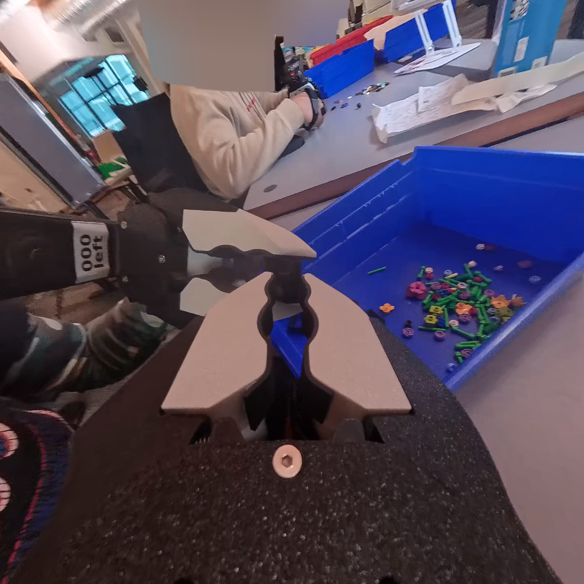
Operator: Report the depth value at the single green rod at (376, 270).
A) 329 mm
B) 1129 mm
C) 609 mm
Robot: A
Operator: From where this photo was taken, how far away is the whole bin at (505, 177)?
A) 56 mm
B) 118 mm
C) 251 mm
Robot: C
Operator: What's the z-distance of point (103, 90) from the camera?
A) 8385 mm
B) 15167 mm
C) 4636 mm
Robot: C
